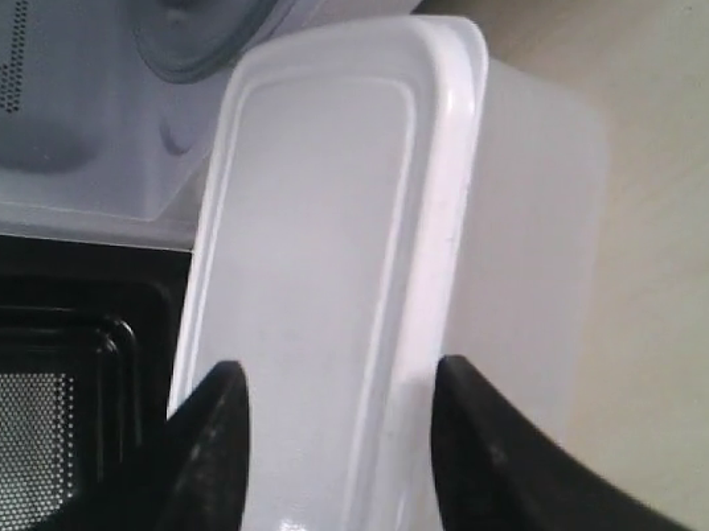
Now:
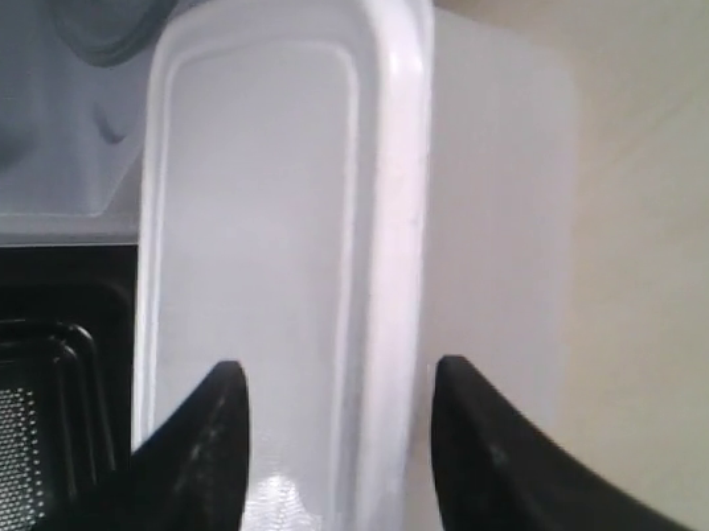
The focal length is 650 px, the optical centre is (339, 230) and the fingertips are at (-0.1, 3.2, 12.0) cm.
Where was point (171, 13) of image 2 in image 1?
[250, 42]
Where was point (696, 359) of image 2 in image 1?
[696, 385]
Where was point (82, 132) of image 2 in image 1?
[148, 142]
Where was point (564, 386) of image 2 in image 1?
[573, 403]
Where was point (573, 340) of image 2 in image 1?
[585, 362]
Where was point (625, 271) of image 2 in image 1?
[637, 304]
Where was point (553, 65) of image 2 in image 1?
[590, 116]
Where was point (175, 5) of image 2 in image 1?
[254, 35]
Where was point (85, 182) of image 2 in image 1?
[144, 189]
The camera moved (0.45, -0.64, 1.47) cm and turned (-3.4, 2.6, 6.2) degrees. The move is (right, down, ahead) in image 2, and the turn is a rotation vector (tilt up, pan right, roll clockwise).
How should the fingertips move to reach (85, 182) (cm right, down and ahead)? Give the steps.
In image 1: (144, 189)
Lens distortion: small
Corrected for the turn = (144, 189) rotated by (3.4, -2.6, -6.2) degrees = (105, 173)
Disparity in x = 105 − 85 = 20 px
Pixels from centre = 105 − 339 = -234 px
Depth = (focal length × move right − pixels from centre × move ahead) ÷ disparity = (650 × 0.45 − (-234) × 1.47) ÷ 20 = (292.5 − (-343.98)) ÷ 20 = 636.48 ÷ 20 = 31.8 cm
Right of the camera = (x − centre x) × depth ÷ focal length = (85 − 339) × 31.8 ÷ 650 = -12.4 cm
Down from the camera = (y − centre y) × depth ÷ focal length = (182 − 230) × 31.8 ÷ 650 = -2.3 cm
From the fingertips = (right, down, depth) − fingertips = (-12.4, -2.3, 31.8) − (-0.1, 3.2, 12.0) = (-12.3, -5.5, 19.8) cm
Between the fingers? no
